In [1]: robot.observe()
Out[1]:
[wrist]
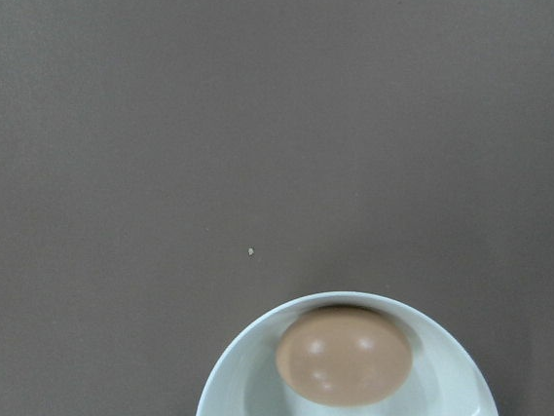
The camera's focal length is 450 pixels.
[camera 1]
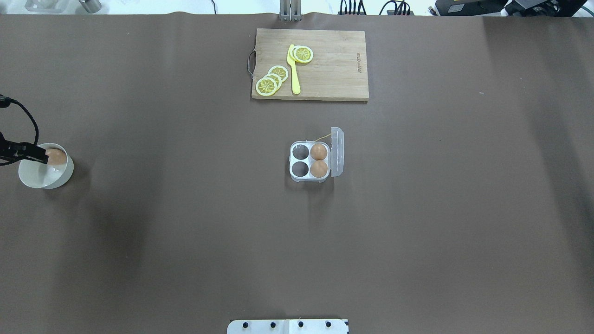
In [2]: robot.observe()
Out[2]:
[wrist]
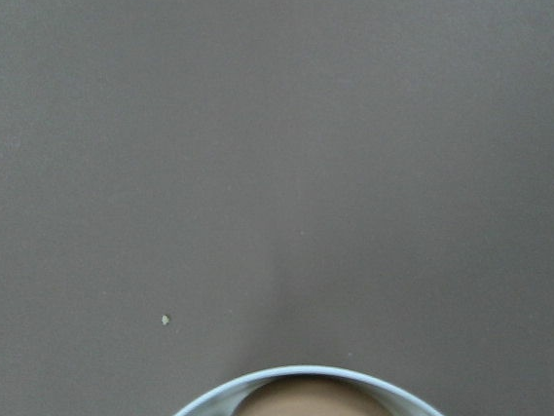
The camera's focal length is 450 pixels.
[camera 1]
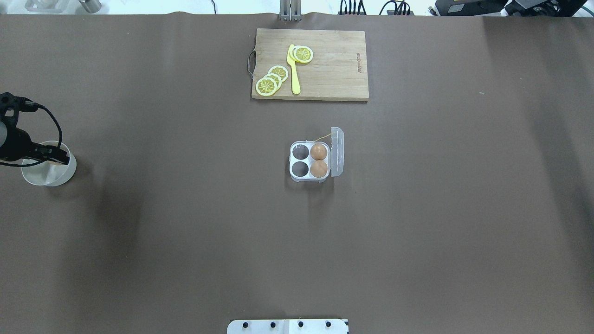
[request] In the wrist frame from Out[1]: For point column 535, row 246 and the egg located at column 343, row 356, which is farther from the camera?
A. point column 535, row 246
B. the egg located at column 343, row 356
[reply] A.
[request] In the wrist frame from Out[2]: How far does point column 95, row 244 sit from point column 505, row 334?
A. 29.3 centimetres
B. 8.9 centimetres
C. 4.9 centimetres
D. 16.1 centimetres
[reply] D.
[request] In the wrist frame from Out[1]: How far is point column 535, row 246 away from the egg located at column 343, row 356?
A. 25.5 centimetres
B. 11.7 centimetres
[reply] B.
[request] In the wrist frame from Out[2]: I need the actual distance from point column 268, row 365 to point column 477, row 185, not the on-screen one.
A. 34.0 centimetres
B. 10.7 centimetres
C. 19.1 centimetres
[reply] B.
